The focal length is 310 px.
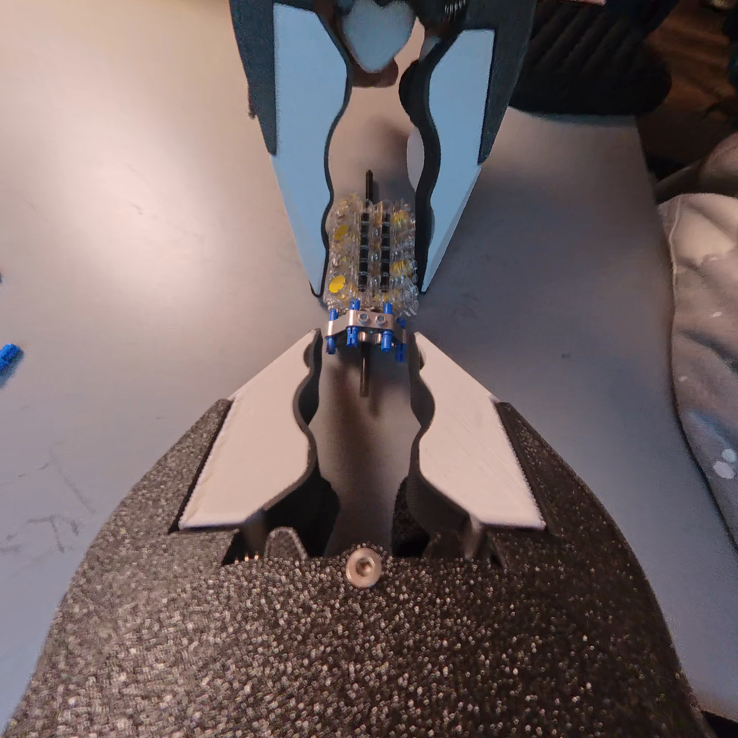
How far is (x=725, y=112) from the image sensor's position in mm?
1489

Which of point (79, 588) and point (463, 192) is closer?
point (79, 588)

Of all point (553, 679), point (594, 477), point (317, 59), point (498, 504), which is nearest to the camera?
point (553, 679)

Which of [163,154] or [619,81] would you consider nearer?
[163,154]

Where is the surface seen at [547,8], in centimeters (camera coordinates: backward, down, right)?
(-27.2, -31.4, 15.5)

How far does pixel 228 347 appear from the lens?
0.520ft

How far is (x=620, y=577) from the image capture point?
55mm

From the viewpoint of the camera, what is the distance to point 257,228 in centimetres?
18.4

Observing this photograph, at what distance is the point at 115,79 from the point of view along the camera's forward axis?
0.669 feet

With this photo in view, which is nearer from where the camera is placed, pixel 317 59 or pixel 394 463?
pixel 317 59

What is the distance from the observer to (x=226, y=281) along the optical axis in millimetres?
170

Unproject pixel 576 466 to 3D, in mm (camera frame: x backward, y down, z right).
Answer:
(-164, 51, 109)

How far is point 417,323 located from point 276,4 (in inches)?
5.21

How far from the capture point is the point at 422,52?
129 millimetres

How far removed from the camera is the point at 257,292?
0.170m

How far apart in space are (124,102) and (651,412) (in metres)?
0.373

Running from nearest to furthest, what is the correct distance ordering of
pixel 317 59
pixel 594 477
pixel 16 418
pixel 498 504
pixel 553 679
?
pixel 553 679 → pixel 498 504 → pixel 317 59 → pixel 16 418 → pixel 594 477

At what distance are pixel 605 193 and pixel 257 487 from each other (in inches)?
12.16

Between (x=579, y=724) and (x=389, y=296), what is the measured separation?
14.5 cm

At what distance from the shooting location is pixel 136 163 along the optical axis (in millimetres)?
185

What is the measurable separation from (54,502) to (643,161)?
17.23 inches

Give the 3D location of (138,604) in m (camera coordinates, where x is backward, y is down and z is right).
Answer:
(-0.051, 0.038, -0.038)

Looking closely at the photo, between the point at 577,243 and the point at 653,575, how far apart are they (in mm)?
198
